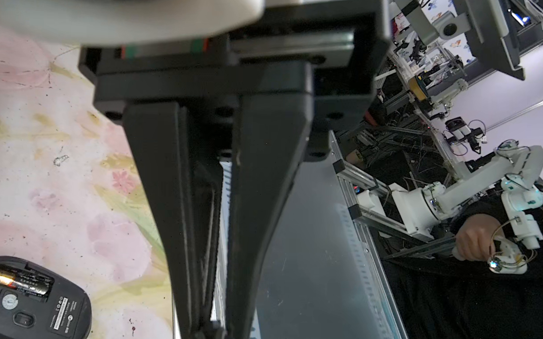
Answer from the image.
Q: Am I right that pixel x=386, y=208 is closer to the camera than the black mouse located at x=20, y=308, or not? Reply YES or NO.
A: NO
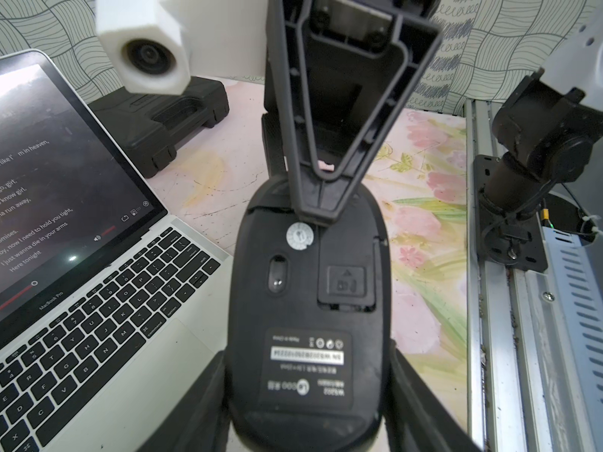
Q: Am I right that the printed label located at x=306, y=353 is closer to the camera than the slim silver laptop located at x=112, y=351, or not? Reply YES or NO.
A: YES
